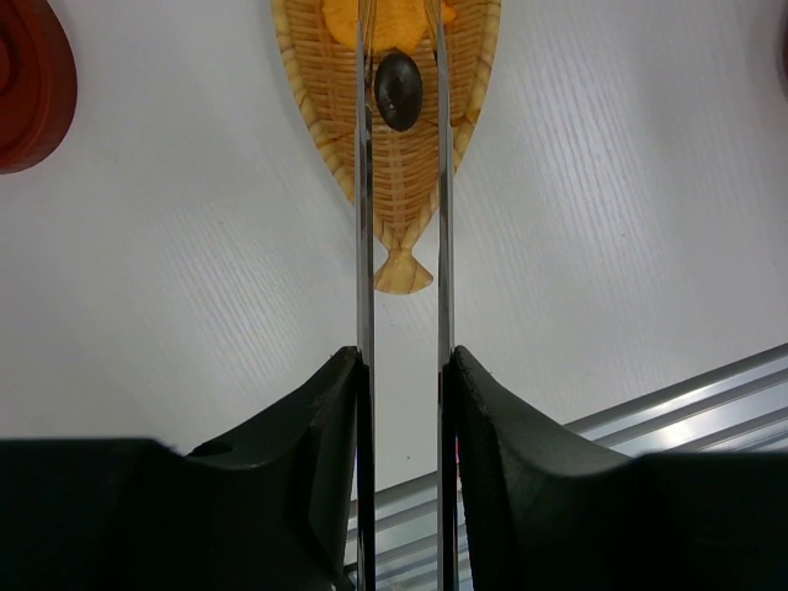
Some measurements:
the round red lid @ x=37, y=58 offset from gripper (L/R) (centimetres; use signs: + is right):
-19
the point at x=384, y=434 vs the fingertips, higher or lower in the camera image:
lower
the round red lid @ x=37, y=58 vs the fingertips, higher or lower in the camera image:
higher
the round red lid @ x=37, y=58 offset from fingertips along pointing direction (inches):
6
